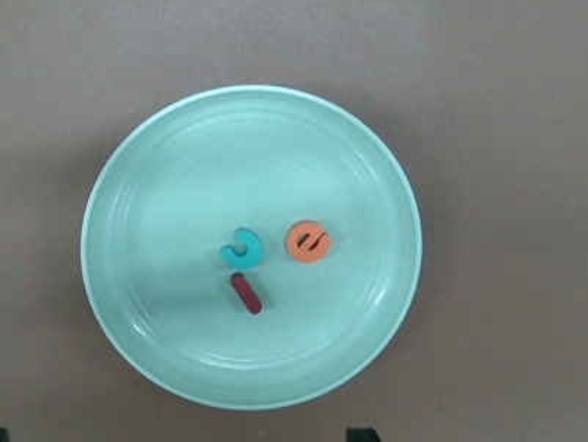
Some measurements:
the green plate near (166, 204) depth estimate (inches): 13.4
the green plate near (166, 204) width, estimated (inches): 7.7
